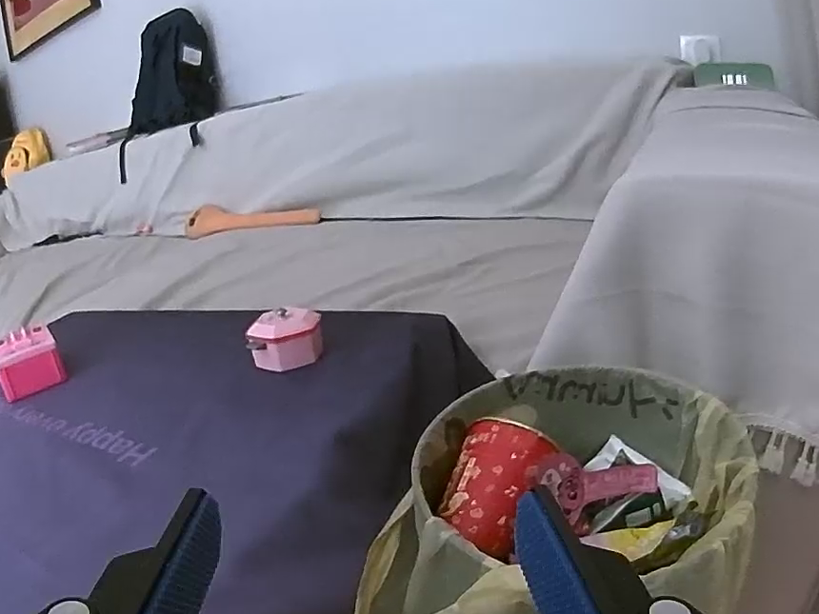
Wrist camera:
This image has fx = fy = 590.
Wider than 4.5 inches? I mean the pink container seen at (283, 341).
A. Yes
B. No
B. No
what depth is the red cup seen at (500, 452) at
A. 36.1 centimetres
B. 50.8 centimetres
A. 36.1 centimetres
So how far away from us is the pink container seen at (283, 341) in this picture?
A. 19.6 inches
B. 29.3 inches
A. 19.6 inches
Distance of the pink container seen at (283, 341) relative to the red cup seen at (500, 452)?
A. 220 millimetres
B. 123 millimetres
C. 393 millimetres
A. 220 millimetres
